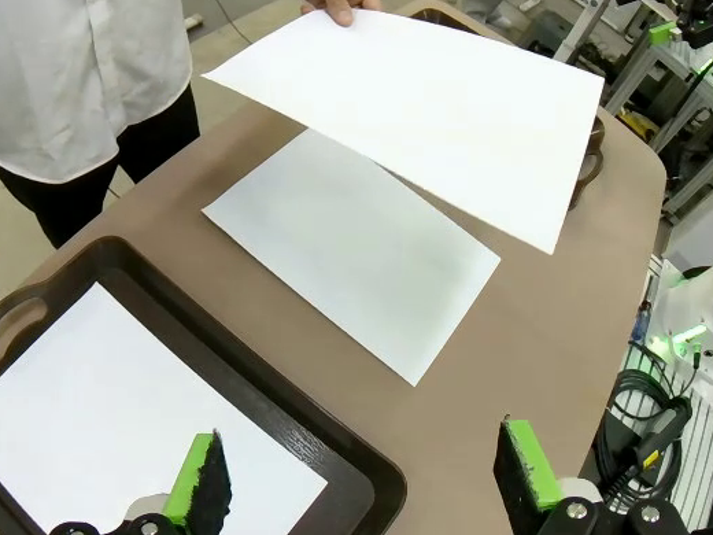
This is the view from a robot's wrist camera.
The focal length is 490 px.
The range from the camera to point x=265, y=291 is 501 millimeters.
The range from the camera to point x=207, y=393 is 433 millimeters.
The range from the camera to point x=480, y=526 is 437 millimeters.
The range from the camera to point x=242, y=360 is 444 millimeters.
The range from the camera to point x=366, y=6 is 436 millimeters.
The range from the camera to point x=614, y=15 is 3074 millimeters.
The range from the camera to point x=580, y=95 is 348 millimeters.
